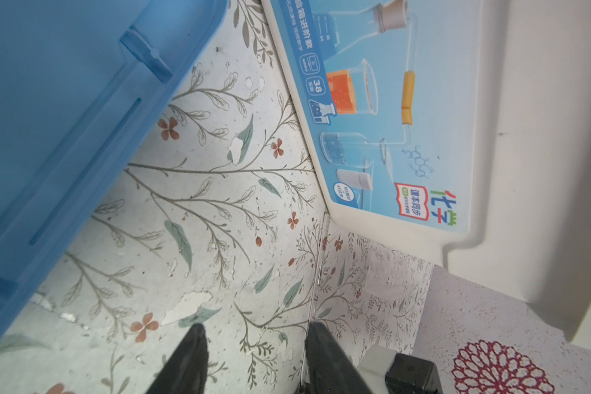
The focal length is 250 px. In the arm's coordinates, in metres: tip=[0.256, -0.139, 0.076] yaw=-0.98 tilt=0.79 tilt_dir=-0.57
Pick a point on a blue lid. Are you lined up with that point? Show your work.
Blue lid: at (60, 55)
Going straight down, the gripper lands at: (170, 268)
Offset right in the image ~ -0.041 m
Offset up in the image ~ 0.099 m
Image right, in the arm's axes = (cos(yaw), sin(yaw)) = (cos(-0.98), sin(-0.98)) = (0.557, -0.830)
Image up, in the arm's axes = (-sin(yaw), cos(yaw)) = (0.830, 0.557)
Move = offset right * image right + offset up * image up = -0.041 * (0.557, -0.830) + 0.099 * (0.830, 0.557) = (0.059, 0.089) m
Goal = tip + move = (0.256, -0.139) + (0.059, 0.089) = (0.315, -0.050) m
Distance to move = sqrt(0.059**2 + 0.089**2) = 0.107 m
Lined up (within 0.02 m)? 0.107 >= 0.02, so no
